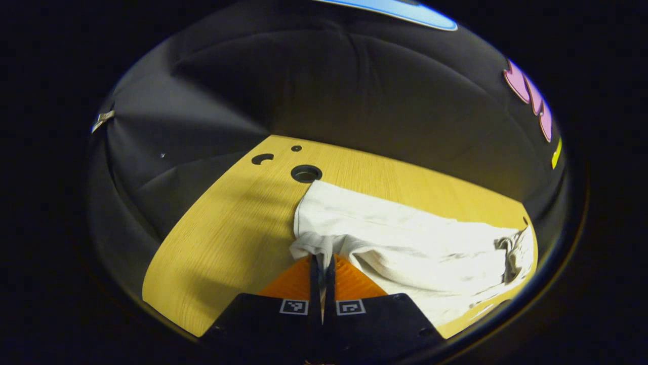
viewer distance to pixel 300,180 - 26.9 cm
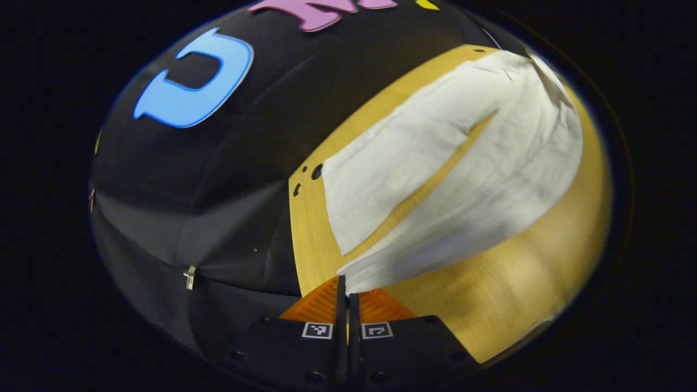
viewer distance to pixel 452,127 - 23.4 cm
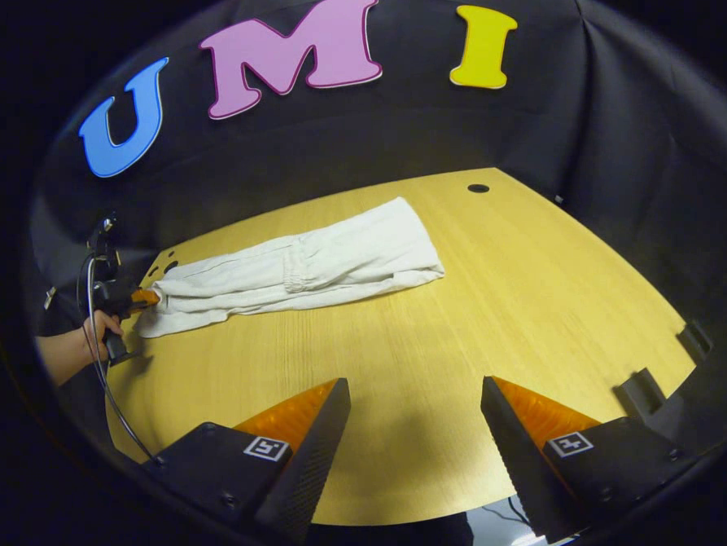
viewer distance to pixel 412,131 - 53.2 cm
